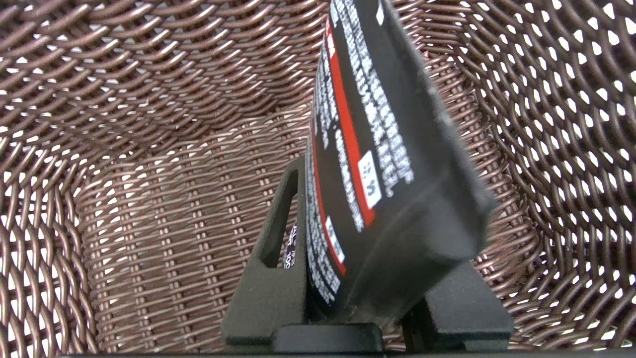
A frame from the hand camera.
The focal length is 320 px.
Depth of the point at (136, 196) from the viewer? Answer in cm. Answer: It's about 23.9 cm away.
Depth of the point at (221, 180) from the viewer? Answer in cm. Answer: It's about 23.6 cm away.
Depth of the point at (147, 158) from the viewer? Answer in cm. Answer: It's about 24.6 cm away.
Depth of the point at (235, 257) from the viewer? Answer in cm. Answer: It's about 21.9 cm away.
